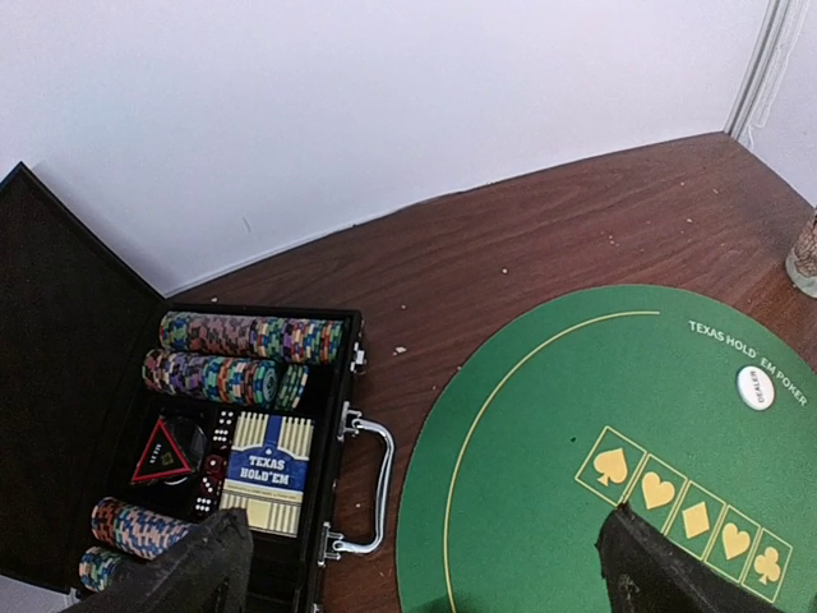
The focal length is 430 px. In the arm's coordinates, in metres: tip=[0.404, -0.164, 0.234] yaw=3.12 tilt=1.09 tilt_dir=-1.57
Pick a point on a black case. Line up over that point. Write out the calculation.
Black case: at (81, 313)
Going straight down, the gripper lands at: (439, 581)
Offset right in the image ≈ -0.307 m
Offset up in the image ≈ 0.165 m
Image right, in the arm's axes = (cos(yaw), sin(yaw)) = (cos(3.12), sin(3.12)) = (-1.000, 0.022)
Image up, in the arm's axes = (-sin(yaw), cos(yaw)) = (-0.022, -1.000)
Move = offset right * image right + offset up * image up = -0.307 * (-1.000, 0.022) + 0.165 * (-0.022, -1.000) = (0.303, -0.172) m
Goal = tip + move = (0.404, -0.164) + (0.303, -0.172) = (0.707, -0.336) m
Distance to move = sqrt(0.303^2 + (-0.172)^2) = 0.348 m
Already lined up (within 0.02 m)? 0.348 >= 0.02, so no
